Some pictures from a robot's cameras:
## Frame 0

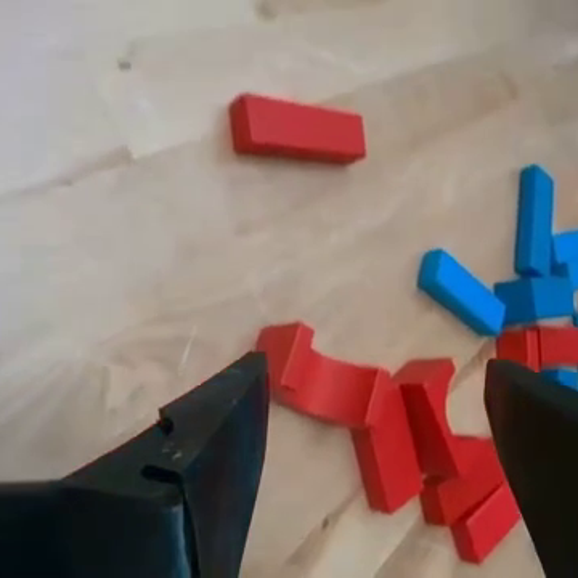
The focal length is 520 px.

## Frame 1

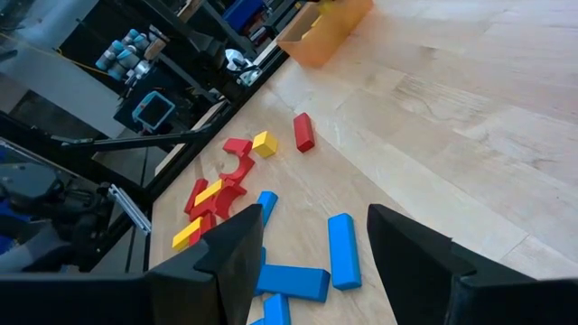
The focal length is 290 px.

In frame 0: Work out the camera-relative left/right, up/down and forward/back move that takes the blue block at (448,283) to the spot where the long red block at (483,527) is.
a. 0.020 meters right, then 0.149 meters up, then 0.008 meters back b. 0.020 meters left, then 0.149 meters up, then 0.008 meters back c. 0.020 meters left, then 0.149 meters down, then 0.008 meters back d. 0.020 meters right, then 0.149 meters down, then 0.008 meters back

d. 0.020 meters right, then 0.149 meters down, then 0.008 meters back

